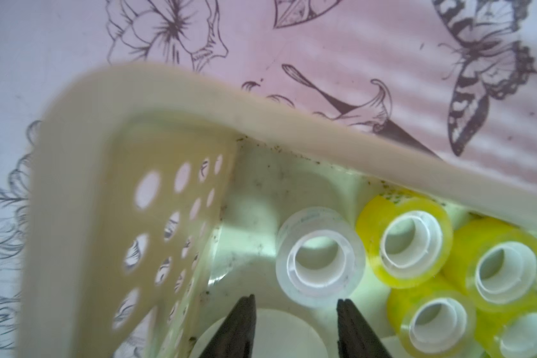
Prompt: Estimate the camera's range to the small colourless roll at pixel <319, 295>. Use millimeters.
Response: It's about 128 mm away.

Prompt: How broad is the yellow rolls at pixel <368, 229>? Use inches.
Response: Around 1.8 in, I'd say.

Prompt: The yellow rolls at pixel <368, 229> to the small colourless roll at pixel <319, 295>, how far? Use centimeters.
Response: Best guess: 4.8 cm.

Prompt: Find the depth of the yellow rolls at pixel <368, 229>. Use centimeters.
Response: About 11.6 cm from the camera.

